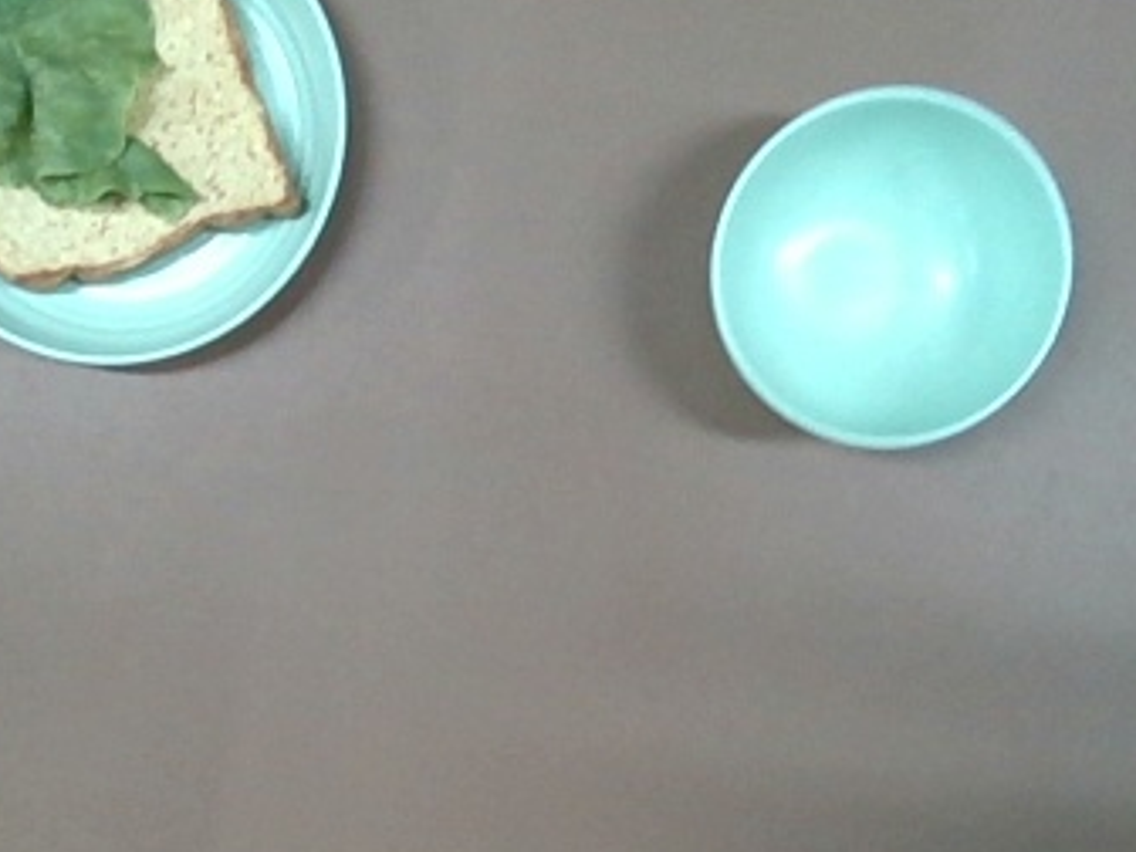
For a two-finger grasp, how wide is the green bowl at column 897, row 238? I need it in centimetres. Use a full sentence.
The breadth of the green bowl at column 897, row 238 is about 13.4 centimetres.
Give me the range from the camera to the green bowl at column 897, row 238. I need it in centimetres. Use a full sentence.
Measured from the camera, the green bowl at column 897, row 238 is 53.4 centimetres away.
